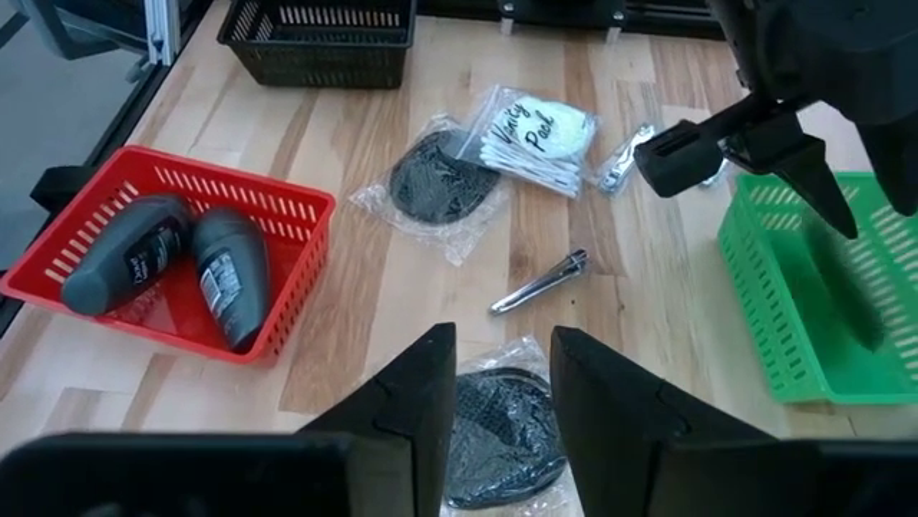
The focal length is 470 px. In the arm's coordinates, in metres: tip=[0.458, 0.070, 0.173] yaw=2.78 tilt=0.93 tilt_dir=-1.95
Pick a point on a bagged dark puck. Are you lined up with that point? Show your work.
Bagged dark puck: pixel (502, 424)
Where the gripper would land, going straight down: (470, 465)
Offset right in the picture ≈ 0.019 m
Offset up in the picture ≈ 0.022 m
Picture right, in the arm's axes = (cos(yaw), sin(yaw)) = (cos(2.78), sin(2.78)) = (-0.935, 0.354)
Picture up, in the arm's axes = (-sin(yaw), cos(yaw)) = (-0.354, -0.935)
Move = offset right * picture right + offset up * picture up = 0.019 * (-0.935, 0.354) + 0.022 * (-0.354, -0.935) = (-0.026, -0.014) m
Goal = tip + move = (0.458, 0.070) + (-0.026, -0.014) = (0.432, 0.056) m
Distance to move = sqrt((-0.026)^2 + (-0.014)^2) = 0.030 m
Lined up (within 0.02 m)? 0.030 >= 0.02, so no
